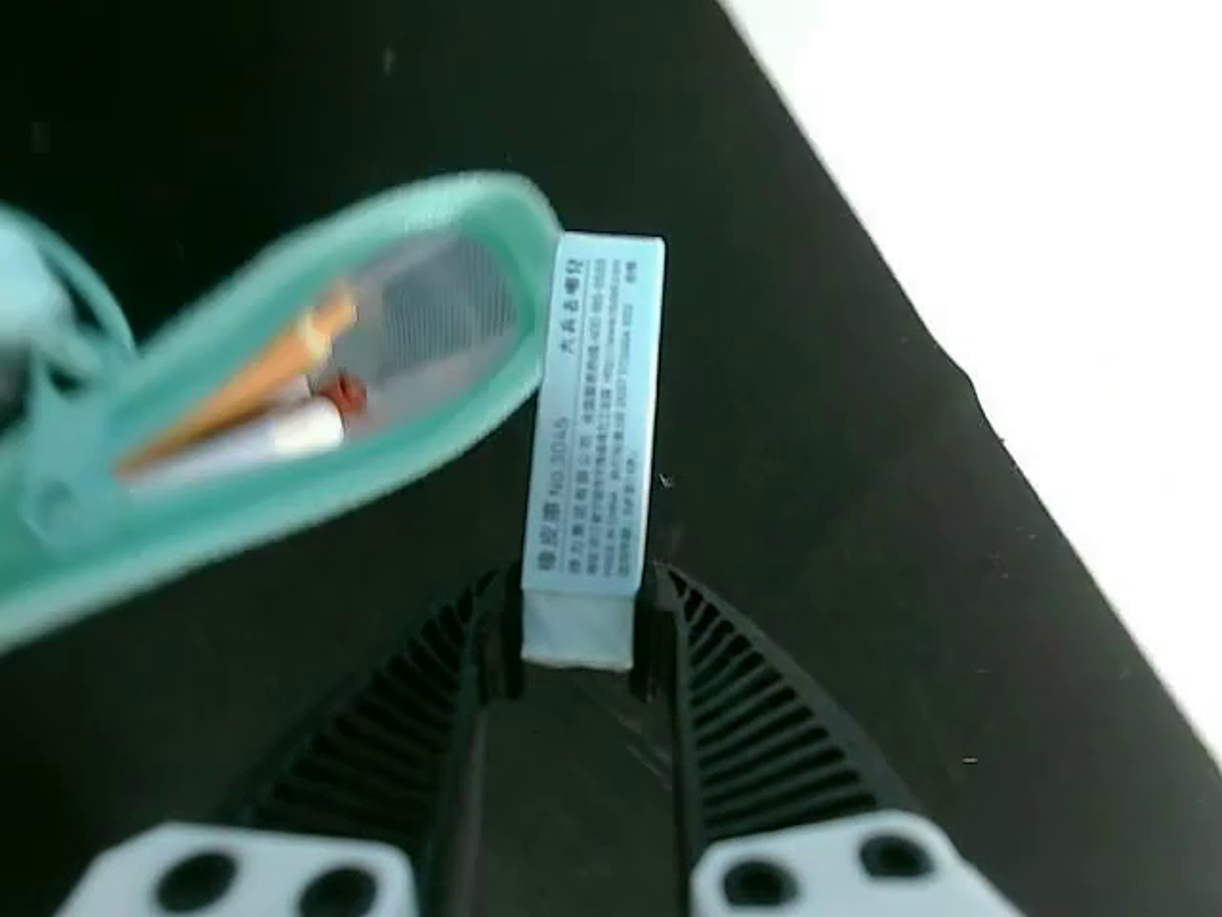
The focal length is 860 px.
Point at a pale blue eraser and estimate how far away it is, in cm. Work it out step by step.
Location: (594, 409)
Endpoints: (574, 667), (610, 235)
Size in the image = sqrt((610 - 574)^2 + (667 - 235)^2) = 433 px
Physical size ≈ 6.9 cm
Depth = focal length * physical size / size in the image = 860 * 6.9 / 433 = 13.7 cm
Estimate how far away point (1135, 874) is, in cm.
46.6
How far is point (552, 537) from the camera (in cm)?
13.1
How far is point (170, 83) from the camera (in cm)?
35.0
